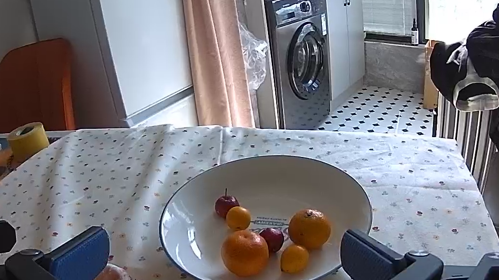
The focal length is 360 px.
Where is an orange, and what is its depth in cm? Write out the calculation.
Position in the image: (243, 251)
Edge pixels: (223, 261), (266, 244)
Size in the image = √((266 − 223)² + (261 − 244)²) = 46 px
Actual size ≈ 4.1 cm
Depth = focal length × actual size ÷ size in the image = 360 × 4.1 ÷ 46 = 32.1 cm
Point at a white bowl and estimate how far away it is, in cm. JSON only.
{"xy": [273, 187], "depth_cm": 42.1}
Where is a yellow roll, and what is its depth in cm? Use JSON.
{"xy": [27, 139], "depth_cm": 62.6}
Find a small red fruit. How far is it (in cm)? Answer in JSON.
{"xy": [273, 235], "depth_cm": 33.2}
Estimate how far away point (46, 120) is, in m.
1.182
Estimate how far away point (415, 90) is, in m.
2.530
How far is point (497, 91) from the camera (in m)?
0.867
